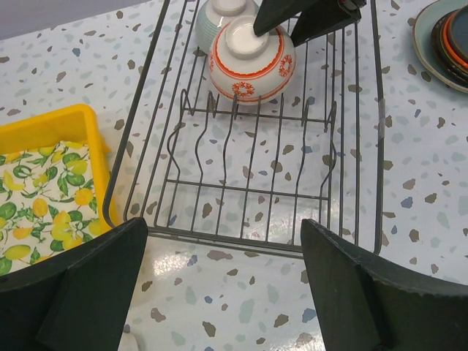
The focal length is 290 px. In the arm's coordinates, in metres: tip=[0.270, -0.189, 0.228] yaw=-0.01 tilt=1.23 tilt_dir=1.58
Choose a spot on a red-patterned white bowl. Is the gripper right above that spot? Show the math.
Red-patterned white bowl: at (252, 67)
Spot straight below the gripper: (239, 265)
Error right in the picture ≈ 0.020 m
Error up in the picture ≈ 0.203 m
Picture right, in the arm's axes = (cos(yaw), sin(yaw)) = (cos(-0.01), sin(-0.01)) = (1.000, -0.010)
Picture up, in the arm's axes = (-sin(yaw), cos(yaw)) = (0.010, 1.000)
Move = error right × picture right + error up × picture up = 0.020 × (1.000, -0.010) + 0.203 × (0.010, 1.000) = (0.022, 0.203) m
New position = tip + move = (0.270, -0.189) + (0.022, 0.203) = (0.292, 0.014) m
Distance to move = √(0.022² + 0.203²) = 0.204 m
Lined up (within 0.02 m)? 0.204 ≥ 0.02, so no
